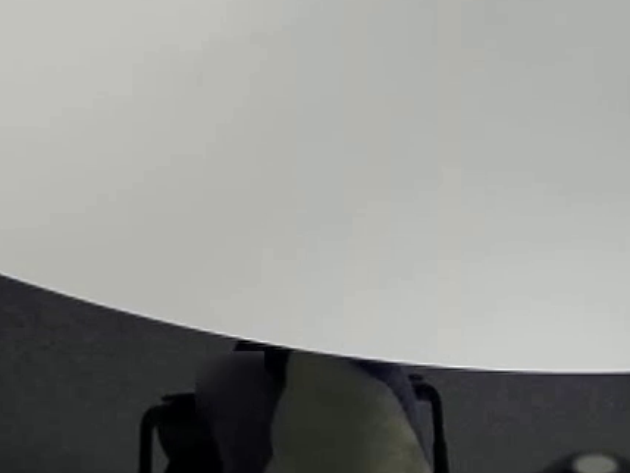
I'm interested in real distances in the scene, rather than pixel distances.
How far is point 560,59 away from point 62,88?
0.711ft

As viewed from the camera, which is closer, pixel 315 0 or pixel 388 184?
pixel 315 0

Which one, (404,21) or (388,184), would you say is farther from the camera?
(388,184)

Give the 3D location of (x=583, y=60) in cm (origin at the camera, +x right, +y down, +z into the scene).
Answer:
(11.9, -7.9, 43.6)

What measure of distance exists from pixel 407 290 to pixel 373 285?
2.2 centimetres

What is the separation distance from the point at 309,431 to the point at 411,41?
110.1 centimetres

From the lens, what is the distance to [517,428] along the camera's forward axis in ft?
9.101

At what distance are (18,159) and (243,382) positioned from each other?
1115 mm

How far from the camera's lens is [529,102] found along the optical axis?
18.26 inches

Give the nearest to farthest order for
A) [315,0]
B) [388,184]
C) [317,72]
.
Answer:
[315,0]
[317,72]
[388,184]

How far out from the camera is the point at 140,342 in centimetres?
274.1

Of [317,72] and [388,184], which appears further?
[388,184]

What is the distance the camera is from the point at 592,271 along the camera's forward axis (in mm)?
614

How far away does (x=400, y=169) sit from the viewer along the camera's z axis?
520 millimetres

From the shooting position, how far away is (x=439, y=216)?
0.561 m

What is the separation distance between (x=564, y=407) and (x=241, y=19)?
237.1 cm

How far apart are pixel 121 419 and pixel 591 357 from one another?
8.898 ft

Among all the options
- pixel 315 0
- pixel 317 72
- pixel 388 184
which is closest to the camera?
pixel 315 0

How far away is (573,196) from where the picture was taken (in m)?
0.537

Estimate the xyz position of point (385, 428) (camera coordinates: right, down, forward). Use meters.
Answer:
(0.105, 0.280, 1.473)

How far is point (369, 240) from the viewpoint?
0.587 m

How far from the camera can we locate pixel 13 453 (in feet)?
11.838

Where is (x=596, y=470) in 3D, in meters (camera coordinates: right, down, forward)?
(0.033, 0.028, 0.114)
